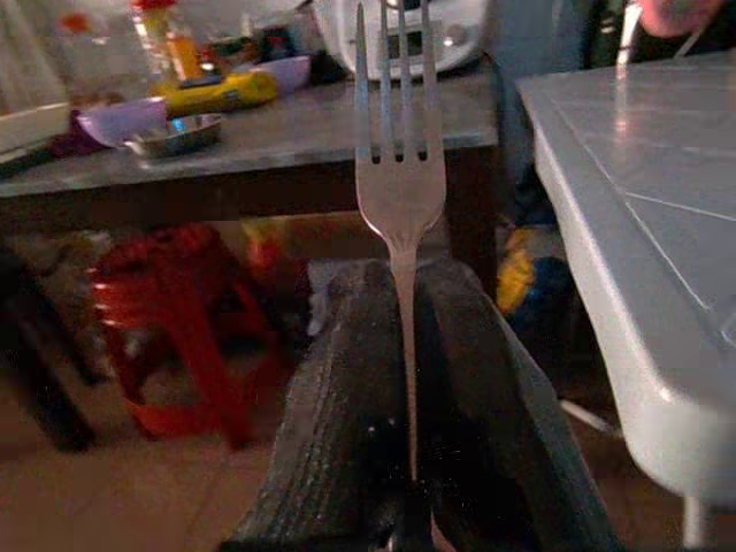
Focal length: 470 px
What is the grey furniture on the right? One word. Table
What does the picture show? A dark gripper holds a metal fork upright in a cluttered room with tables and red plastic stools.
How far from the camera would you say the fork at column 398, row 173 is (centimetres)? 11.2
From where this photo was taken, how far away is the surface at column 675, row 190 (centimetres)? 28.6
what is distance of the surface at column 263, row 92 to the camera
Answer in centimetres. 90.9
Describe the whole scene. A gripper with dark, ridged fingers holds a metal fork with its tines pointing up. Behind it is a cluttered table with purple bowls, a metal dish, a yellow object and a white appliance, with a stack of red plastic stools below on the left. A pale grey table with a rounded corner stands on the right, above a tiled floor.
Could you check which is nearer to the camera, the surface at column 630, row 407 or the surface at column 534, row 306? surface at column 630, row 407
